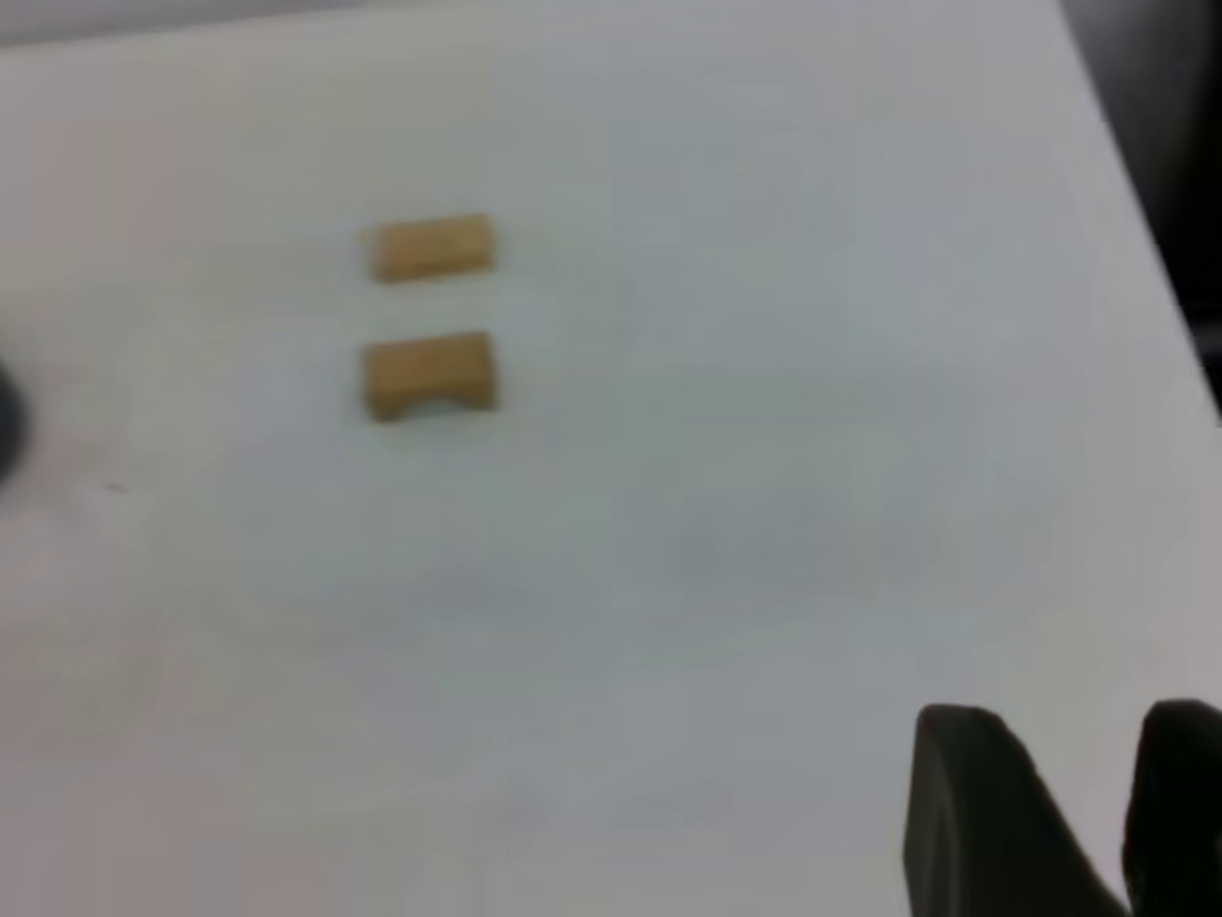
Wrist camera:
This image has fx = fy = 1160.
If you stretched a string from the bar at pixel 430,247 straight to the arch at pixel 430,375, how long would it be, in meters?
~0.080 m
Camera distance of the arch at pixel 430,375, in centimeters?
It's roughly 47.1 cm from the lens.
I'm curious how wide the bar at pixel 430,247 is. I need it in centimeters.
roughly 2.6 cm
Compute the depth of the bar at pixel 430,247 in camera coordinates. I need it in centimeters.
Close to 52.2 cm.
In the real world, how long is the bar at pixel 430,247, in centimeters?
close to 5.4 cm
